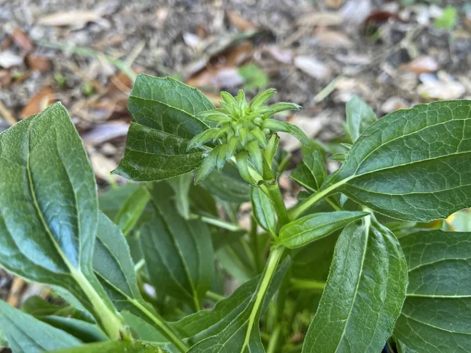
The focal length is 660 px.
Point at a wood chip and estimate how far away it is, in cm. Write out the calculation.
Position in the image: (70, 18)
Edges: (37, 21), (100, 16)
Size in the image = √((100 - 37)² + (21 - 16)²) = 63 px
Physical size ≈ 6.3 cm
Distance = focal length · physical size / size in the image = 660 · 6.3 / 63 = 66.0 cm
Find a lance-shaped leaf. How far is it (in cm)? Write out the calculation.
Position in the image: (124, 277)
Edges: (98, 220), (183, 351)
Size in the image = √((183 - 98)² + (351 - 220)²) = 156 px
Physical size ≈ 6.5 cm
Distance = focal length · physical size / size in the image = 660 · 6.5 / 156 = 27.5 cm
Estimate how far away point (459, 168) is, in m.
0.250
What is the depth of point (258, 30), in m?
0.659
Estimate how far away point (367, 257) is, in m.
0.257
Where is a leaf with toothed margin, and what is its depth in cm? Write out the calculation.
Position in the image: (162, 129)
Edges: (148, 181), (175, 80)
Size in the image = √((175 - 148)² + (181 - 80)²) = 105 px
Physical size ≈ 4.2 cm
Distance = focal length · physical size / size in the image = 660 · 4.2 / 105 = 26.4 cm
